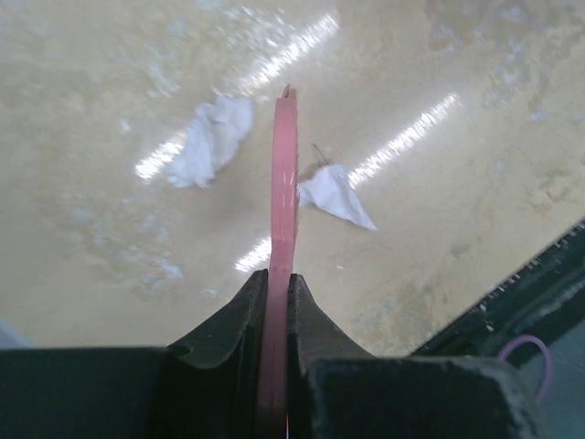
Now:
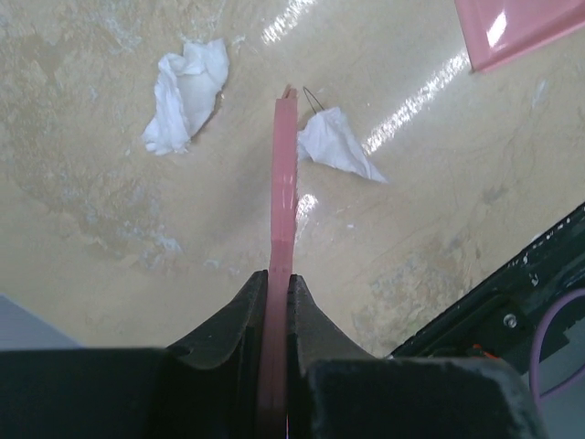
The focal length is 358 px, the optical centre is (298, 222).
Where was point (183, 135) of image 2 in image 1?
[208, 173]
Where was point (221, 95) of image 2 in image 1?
[243, 142]
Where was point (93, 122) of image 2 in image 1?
[120, 151]
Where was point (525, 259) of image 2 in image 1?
[482, 307]
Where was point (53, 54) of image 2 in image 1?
[95, 89]
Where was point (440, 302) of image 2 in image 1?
[410, 342]
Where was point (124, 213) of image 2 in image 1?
[133, 238]
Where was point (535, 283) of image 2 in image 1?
[490, 328]
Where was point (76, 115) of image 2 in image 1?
[105, 144]
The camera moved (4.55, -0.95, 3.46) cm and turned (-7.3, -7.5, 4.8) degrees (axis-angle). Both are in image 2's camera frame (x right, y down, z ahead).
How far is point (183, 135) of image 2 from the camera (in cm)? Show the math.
Same point in image 1: (208, 173)
Lens distortion: small
Corrected for the turn = (208, 173) rotated by (7.3, 7.5, -4.8) degrees = (249, 133)
Disparity in x = 249 − 183 = 66 px
Pixels from centre = 249 − 298 = -49 px
Depth = (focal length × move right − pixels from centre × move ahead) ÷ disparity = (358 × 4.55 − (-49) × 3.46) ÷ 66 = (1628.9 − (-169.54)) ÷ 66 = 1798.44 ÷ 66 = 27.2 cm
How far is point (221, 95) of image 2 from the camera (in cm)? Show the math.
Same point in image 1: (243, 142)
Lens distortion: small
Corrected for the turn = (243, 142) rotated by (7.3, 7.5, -4.8) degrees = (281, 97)
Disparity in x = 281 − 221 = 60 px
Pixels from centre = 281 − 298 = -17 px
Depth = (focal length × move right − pixels from centre × move ahead) ÷ disparity = (358 × 4.55 − (-17) × 3.46) ÷ 60 = (1628.9 − (-58.82)) ÷ 60 = 1687.72 ÷ 60 = 28.1 cm
